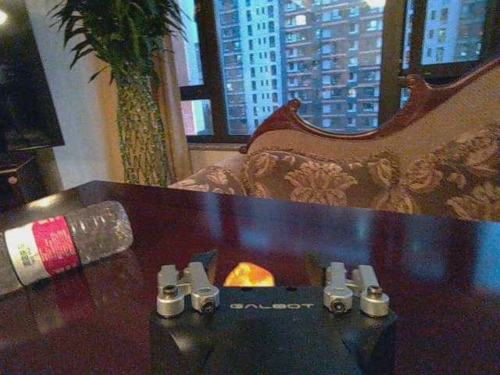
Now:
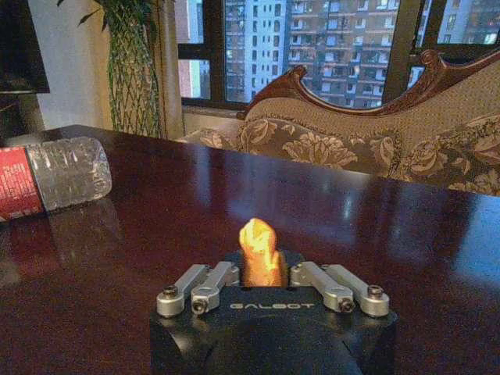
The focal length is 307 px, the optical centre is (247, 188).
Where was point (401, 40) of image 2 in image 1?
[389, 61]
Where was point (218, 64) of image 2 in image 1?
[219, 99]
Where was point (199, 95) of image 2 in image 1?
[203, 131]
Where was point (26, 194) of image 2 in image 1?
[67, 254]
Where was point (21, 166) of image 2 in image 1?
[63, 231]
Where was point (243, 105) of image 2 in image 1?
[245, 137]
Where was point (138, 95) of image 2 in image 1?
[146, 140]
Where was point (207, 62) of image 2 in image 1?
[208, 100]
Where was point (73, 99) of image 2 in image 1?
[85, 148]
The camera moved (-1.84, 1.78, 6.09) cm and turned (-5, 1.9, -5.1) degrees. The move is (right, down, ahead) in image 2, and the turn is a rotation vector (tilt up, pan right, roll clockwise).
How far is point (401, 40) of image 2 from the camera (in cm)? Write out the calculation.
Match in image 1: (389, 61)
Lens distortion: small
With the camera's turn undone = (389, 61) rotated by (5, -1.9, 5.1) degrees = (394, 44)
Shift in x = 394 - 401 = -7 px, too small to triangulate
Depth ≈ 173.9 cm
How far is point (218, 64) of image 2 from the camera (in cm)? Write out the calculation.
Match in image 1: (219, 99)
Lens distortion: small
With the camera's turn undone = (219, 99) rotated by (5, -1.9, 5.1) degrees = (217, 66)
Shift in y = 66 - 64 = 2 px, too small to triangulate
Depth ≈ 224.1 cm
